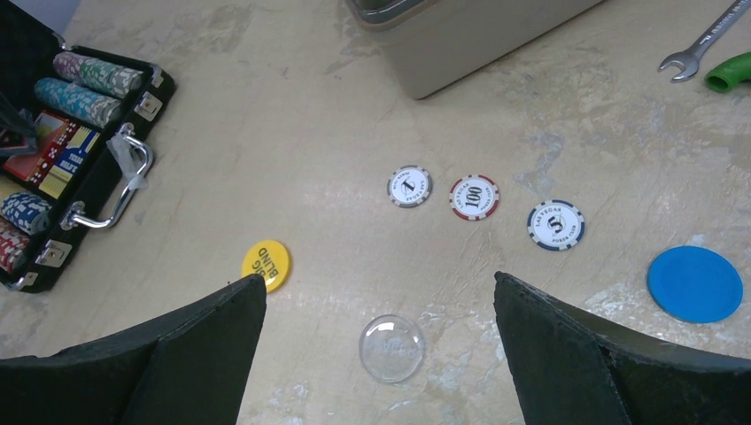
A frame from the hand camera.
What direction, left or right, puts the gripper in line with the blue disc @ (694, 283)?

Right.

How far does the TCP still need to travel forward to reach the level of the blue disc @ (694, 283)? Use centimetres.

~5.5 centimetres.

